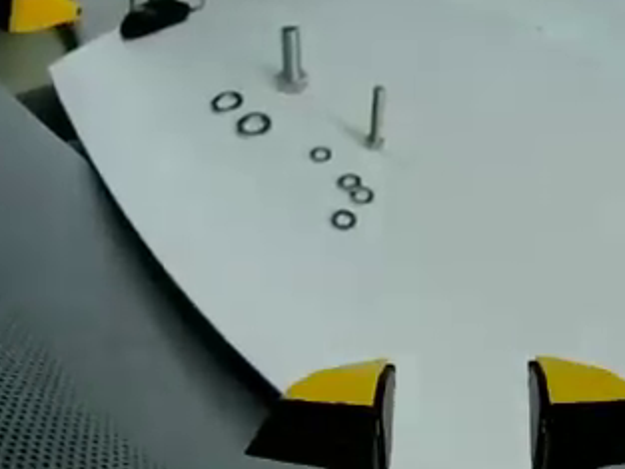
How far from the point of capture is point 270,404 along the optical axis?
0.258 metres

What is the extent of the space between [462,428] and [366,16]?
1.718 ft

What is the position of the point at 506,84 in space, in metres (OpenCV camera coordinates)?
(0.218, -0.173, 0.426)

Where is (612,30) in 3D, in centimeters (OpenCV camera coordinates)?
(49.8, -35.1, 52.7)

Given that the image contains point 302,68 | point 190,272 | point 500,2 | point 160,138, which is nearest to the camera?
point 190,272

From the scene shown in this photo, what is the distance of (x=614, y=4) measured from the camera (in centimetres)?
60.6

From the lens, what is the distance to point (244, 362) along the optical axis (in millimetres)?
271

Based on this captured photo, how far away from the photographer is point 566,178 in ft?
1.096

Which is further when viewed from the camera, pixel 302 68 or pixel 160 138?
pixel 302 68

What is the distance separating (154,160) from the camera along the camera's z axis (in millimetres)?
383

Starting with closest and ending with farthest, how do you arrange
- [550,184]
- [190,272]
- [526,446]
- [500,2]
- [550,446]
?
[550,446] → [526,446] → [190,272] → [550,184] → [500,2]

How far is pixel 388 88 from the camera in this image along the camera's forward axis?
425mm

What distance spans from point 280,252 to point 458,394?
6.23 inches

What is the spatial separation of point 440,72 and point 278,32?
0.736 feet

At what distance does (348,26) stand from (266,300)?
397 mm

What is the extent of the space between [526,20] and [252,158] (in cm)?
48.4

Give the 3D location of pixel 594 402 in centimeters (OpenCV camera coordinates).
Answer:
(5.6, 3.9, 7.1)

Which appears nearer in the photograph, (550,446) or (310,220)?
(550,446)

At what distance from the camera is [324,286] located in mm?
295

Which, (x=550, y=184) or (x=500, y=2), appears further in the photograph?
(x=500, y=2)

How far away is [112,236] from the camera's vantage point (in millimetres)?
344

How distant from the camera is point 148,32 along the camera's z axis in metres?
0.540

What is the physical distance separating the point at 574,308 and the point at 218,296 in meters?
0.256
